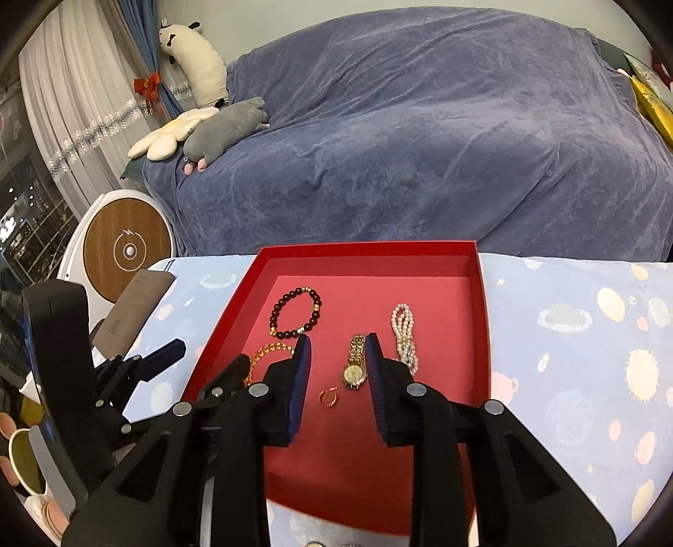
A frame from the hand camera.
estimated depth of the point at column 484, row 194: 22 inches
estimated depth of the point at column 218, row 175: 33 inches
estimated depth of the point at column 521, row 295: 8 inches
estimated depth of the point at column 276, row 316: 11 inches
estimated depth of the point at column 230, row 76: 43 inches
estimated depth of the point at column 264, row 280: 12 inches
